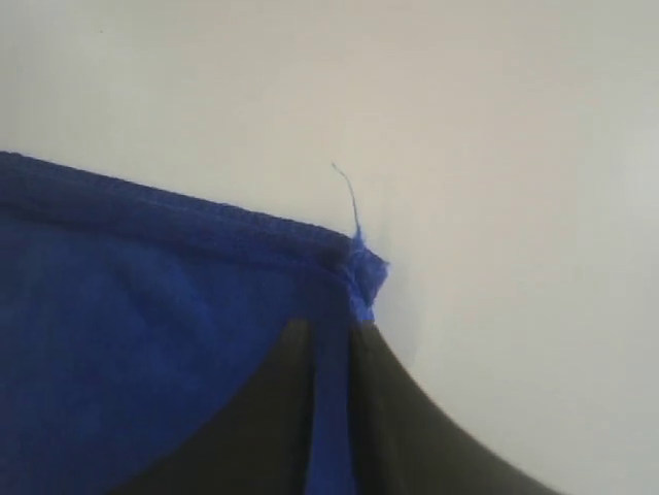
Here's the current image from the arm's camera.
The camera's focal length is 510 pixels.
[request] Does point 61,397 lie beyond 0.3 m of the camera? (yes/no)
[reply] No.
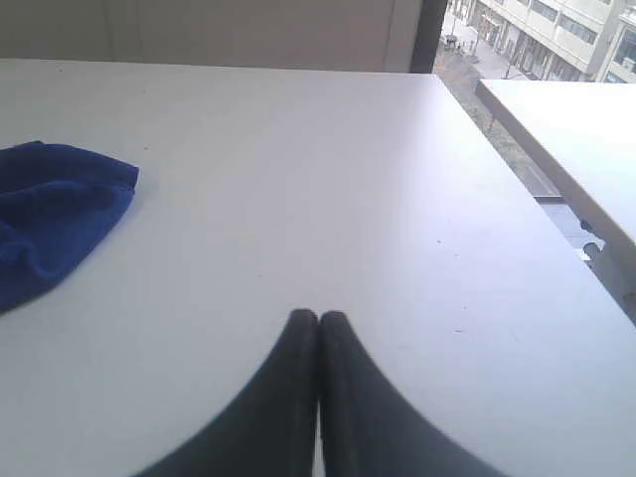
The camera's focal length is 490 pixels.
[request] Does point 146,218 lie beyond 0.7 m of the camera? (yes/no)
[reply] No.
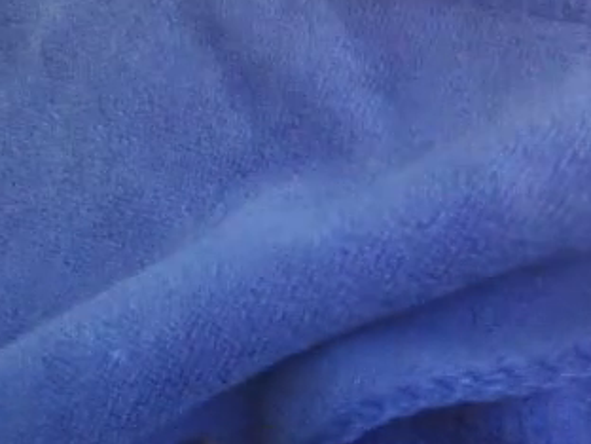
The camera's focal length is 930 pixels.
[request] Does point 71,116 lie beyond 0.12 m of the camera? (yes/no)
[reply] Yes.
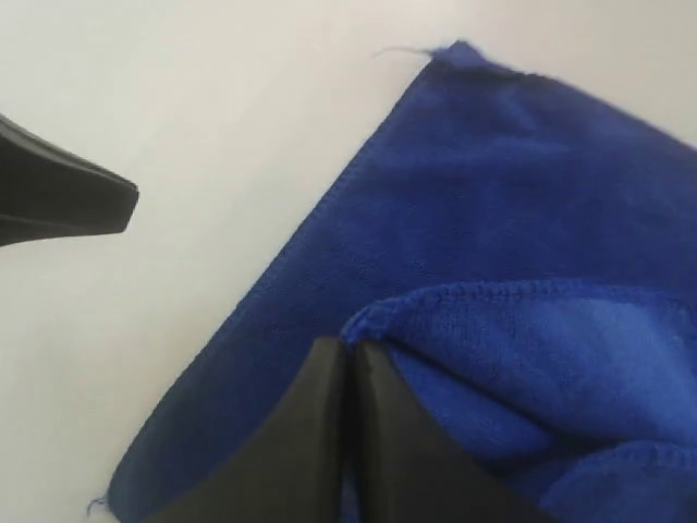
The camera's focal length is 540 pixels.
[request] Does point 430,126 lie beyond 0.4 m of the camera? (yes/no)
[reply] No.
